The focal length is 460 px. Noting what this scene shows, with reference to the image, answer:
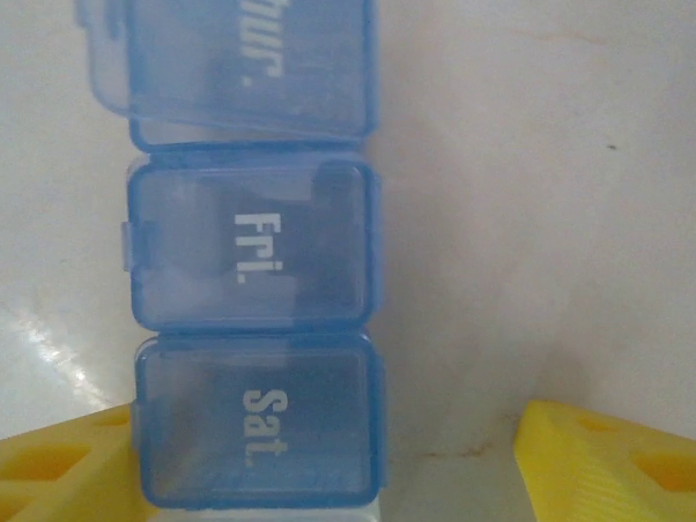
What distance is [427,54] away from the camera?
0.295 ft

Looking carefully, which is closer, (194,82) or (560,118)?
(194,82)

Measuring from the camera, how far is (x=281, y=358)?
2.78 inches

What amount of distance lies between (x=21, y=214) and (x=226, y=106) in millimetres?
56

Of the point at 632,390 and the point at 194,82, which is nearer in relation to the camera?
the point at 194,82

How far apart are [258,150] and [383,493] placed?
0.072 metres

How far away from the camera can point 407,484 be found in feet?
0.305

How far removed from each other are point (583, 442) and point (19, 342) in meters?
0.109

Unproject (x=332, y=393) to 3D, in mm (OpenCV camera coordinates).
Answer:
(-2, 21, 71)

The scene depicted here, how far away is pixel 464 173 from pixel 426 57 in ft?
0.080

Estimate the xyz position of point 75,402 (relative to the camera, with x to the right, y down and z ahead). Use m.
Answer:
(-0.057, 0.030, 0.094)

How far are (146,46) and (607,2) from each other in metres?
0.086

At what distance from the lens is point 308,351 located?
0.232 feet

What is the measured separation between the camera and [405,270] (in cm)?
9.2

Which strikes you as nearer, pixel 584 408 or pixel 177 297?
pixel 177 297

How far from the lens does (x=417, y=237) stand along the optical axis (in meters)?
0.091

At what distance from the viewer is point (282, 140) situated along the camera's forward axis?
71mm

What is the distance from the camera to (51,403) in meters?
0.094

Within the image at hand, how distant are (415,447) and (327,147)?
6.2cm

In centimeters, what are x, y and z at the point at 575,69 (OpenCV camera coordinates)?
(4.5, -3.8, 8.9)

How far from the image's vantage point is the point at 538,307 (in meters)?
0.091
